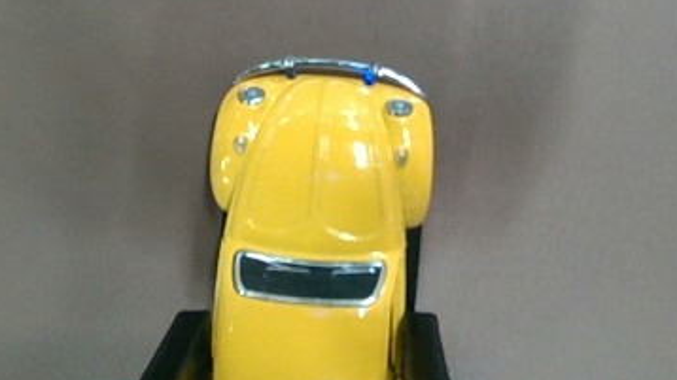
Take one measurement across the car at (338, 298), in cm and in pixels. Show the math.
Physical size ≈ 3.7 cm
Edges: (215, 295), (408, 301)
Apparent size = sqrt((408 - 215)^2 + (301 - 295)^2) = 193 px
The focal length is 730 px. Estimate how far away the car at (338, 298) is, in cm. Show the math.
Distance from the camera = focal length * physical size / apparent size = 730 * 3.7 / 193 = 14.0 cm
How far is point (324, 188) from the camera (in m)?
0.141
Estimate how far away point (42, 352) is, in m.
0.177
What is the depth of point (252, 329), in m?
0.137
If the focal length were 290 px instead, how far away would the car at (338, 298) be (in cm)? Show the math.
Distance from the camera = focal length * physical size / apparent size = 290 * 3.7 / 193 = 5.6 cm
